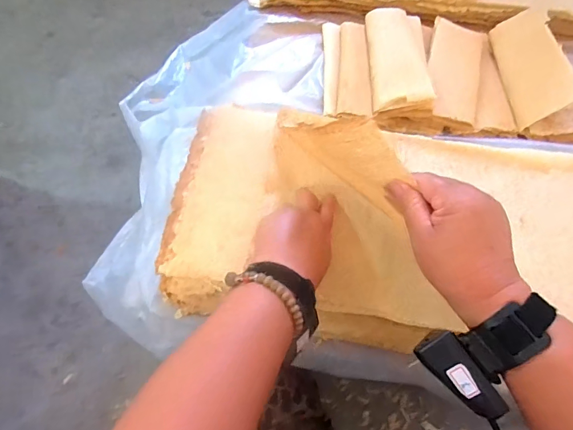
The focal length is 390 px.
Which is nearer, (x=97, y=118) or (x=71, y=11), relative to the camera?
(x=97, y=118)

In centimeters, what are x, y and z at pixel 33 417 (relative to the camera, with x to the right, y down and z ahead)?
(-59.8, 47.9, 92.2)

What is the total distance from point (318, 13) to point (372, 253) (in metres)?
0.574

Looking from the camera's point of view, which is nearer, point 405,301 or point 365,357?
point 405,301

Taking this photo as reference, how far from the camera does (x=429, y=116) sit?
651 millimetres

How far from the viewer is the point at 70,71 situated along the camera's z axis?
135.2 cm

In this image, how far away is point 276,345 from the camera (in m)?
0.323

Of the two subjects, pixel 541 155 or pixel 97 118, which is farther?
pixel 97 118

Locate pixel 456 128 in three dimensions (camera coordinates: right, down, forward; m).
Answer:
(0.287, -0.147, 0.653)

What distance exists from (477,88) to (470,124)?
9.9cm

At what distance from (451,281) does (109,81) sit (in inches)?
53.74

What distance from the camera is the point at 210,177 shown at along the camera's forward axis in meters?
0.531

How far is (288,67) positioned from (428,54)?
261 millimetres

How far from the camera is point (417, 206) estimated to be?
0.337 meters

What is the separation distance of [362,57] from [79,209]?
925 mm

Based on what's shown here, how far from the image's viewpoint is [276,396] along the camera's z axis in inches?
21.87

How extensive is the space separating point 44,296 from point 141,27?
105.4 cm

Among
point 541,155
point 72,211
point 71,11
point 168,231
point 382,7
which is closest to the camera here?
point 168,231

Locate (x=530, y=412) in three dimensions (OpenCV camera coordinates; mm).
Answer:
(181, 146, 293)

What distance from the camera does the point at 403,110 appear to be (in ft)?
2.123

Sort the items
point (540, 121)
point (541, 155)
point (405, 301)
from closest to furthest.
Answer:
point (405, 301)
point (541, 155)
point (540, 121)

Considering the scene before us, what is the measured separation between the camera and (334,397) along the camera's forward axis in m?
0.956

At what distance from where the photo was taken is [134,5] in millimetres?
1540
